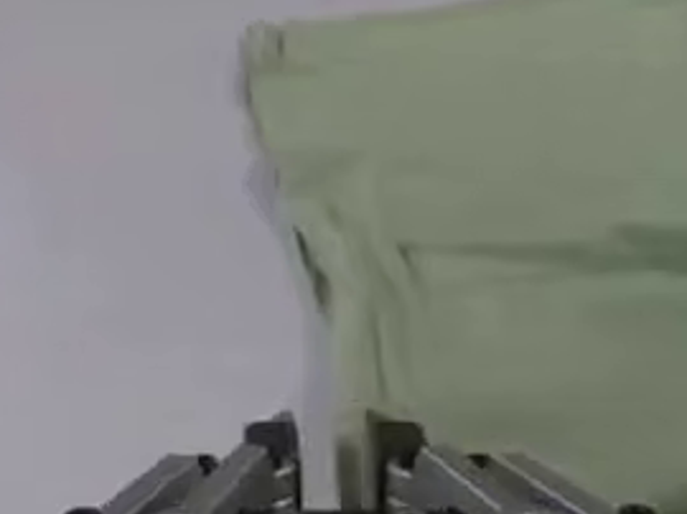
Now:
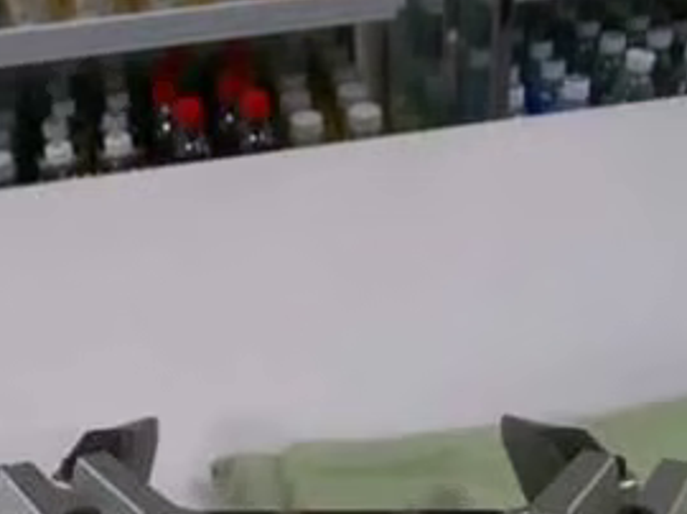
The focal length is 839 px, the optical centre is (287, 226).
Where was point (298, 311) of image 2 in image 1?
out of view
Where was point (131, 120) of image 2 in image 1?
out of view
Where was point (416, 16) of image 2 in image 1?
out of view
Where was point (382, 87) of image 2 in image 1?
out of view
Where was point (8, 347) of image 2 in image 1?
[144, 9]
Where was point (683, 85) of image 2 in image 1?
out of view
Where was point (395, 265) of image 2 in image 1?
out of view
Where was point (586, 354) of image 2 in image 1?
out of view
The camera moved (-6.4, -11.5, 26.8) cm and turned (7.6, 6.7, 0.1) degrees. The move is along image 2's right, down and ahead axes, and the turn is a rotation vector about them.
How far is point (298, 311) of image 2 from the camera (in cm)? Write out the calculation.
In image 1: out of view, so can't triangulate
Estimated depth ≈ 30.8 cm
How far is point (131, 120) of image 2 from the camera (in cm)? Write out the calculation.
In image 1: out of view, so can't triangulate
Estimated depth ≈ 103.4 cm
